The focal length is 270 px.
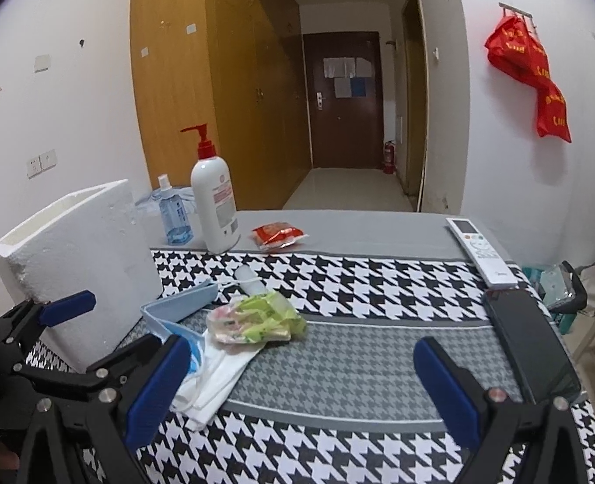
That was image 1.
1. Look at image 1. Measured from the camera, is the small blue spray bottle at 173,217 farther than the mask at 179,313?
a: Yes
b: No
a: Yes
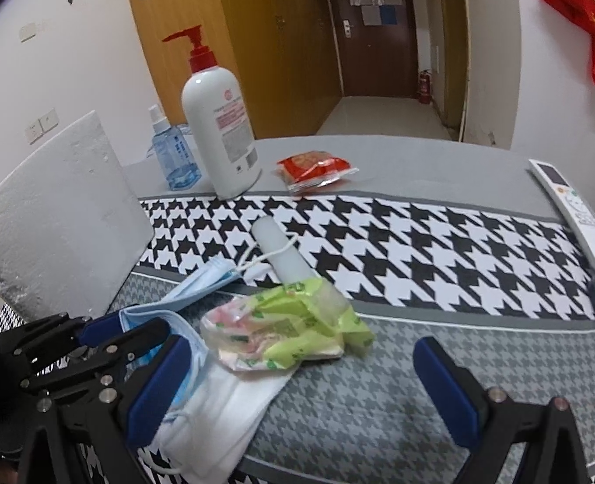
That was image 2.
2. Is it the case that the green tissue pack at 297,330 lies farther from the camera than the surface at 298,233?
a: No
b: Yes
a: No
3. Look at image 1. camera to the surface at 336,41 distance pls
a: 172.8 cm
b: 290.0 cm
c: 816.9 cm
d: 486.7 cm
b: 290.0 cm
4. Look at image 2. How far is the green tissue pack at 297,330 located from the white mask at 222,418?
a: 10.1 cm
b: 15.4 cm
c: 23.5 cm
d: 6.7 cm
d: 6.7 cm
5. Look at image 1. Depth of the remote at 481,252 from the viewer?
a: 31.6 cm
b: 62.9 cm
a: 31.6 cm
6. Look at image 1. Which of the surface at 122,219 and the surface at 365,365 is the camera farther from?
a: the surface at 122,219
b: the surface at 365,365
a: the surface at 122,219
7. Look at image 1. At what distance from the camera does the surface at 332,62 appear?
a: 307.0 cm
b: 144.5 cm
a: 307.0 cm
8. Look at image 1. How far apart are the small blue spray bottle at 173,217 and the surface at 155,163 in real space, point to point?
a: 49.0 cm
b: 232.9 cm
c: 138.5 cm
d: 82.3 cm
c: 138.5 cm
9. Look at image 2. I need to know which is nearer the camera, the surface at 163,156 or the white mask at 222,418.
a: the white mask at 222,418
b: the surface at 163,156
a: the white mask at 222,418
